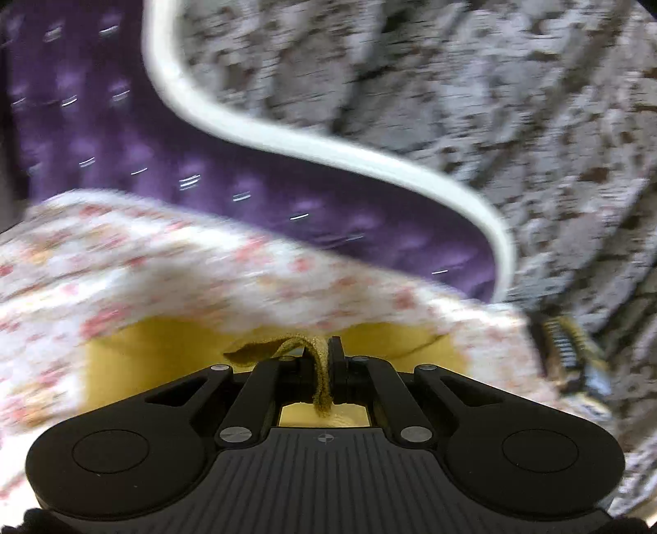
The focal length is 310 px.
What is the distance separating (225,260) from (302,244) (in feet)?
0.451

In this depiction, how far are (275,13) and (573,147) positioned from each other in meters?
0.575

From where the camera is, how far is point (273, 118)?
1.421 feet

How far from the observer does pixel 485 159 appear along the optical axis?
49.7cm

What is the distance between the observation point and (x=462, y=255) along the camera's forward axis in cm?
52.1

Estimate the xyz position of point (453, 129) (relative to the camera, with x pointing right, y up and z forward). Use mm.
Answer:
(202, 227, 411)

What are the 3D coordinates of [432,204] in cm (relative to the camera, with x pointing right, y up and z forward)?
(18.1, 11.6, 48.3)

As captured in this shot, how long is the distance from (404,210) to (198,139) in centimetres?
34.0

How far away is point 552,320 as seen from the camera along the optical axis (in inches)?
22.13

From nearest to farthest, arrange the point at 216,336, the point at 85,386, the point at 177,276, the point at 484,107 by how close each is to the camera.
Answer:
1. the point at 85,386
2. the point at 216,336
3. the point at 177,276
4. the point at 484,107

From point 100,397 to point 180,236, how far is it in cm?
23.6

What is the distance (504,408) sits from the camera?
64mm

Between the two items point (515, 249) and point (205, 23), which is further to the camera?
point (515, 249)

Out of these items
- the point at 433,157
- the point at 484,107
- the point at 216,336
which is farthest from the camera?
the point at 433,157

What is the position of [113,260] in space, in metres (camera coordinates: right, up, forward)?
(-0.247, 0.016, 0.298)

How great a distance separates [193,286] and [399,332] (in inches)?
10.43

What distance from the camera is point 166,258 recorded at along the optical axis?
13.19 inches

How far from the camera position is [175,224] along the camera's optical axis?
0.368m

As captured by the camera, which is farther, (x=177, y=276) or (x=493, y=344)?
(x=493, y=344)

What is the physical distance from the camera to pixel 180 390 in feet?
0.260

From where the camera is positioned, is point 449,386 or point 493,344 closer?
point 449,386

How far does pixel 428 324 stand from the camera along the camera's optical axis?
44.7cm

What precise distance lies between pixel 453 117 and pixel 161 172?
0.452m
